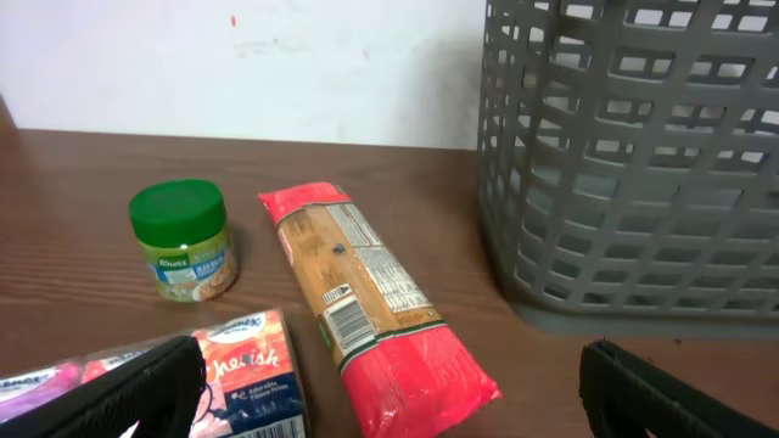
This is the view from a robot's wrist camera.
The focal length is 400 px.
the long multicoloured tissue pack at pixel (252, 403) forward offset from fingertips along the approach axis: 6.8 centimetres
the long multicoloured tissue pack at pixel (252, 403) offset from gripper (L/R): Left: 7.1 centimetres
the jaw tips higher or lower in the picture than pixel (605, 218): Lower
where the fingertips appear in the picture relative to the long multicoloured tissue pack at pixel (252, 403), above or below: Above
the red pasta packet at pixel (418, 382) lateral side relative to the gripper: Right
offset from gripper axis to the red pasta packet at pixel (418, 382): Right: 1.6 centimetres; down: 12.2 centimetres
